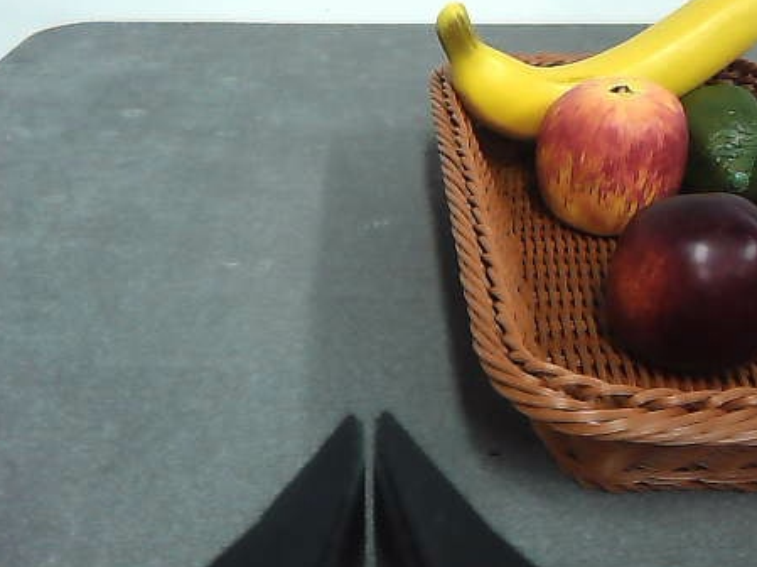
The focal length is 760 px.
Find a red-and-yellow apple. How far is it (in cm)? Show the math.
Pixel: (611, 154)
Edges: (534, 152), (687, 162)
Apparent size = sqrt((687 - 534)**2 + (162 - 152)**2) = 153 px
Real size ~ 6.9 cm
Distance from the camera = focal length * real size / apparent size = 760 * 6.9 / 153 = 34.3 cm
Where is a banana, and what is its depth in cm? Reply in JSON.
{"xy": [628, 49], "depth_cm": 40.7}
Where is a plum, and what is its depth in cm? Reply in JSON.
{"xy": [697, 279], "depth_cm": 26.4}
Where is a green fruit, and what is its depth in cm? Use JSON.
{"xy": [730, 137], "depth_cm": 36.4}
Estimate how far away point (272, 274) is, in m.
0.365
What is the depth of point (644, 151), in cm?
33.9
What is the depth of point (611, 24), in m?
0.707
